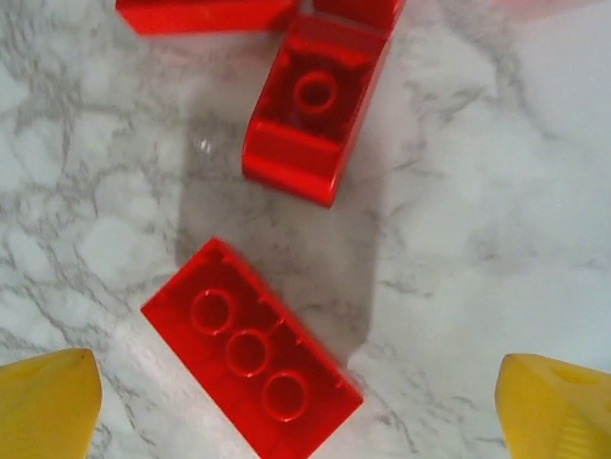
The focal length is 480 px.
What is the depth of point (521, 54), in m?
0.17
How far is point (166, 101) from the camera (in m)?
0.18
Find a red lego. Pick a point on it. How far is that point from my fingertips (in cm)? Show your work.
Where the fingertips would meet: pixel (299, 377), depth ≈ 9.3 cm
Red lego: pixel (267, 374), depth ≈ 13.7 cm
Forward = object depth - fingertip depth = 13.7 - 9.3 = 4.4 cm
Right of the fingertips ≈ -0.9 cm
Down from the fingertips ≈ 1.6 cm
Total distance = √(forward² + right² + down²) = √(4.4² + (-0.9)² + 1.6²) = 4.8 cm
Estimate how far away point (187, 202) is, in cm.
17.3
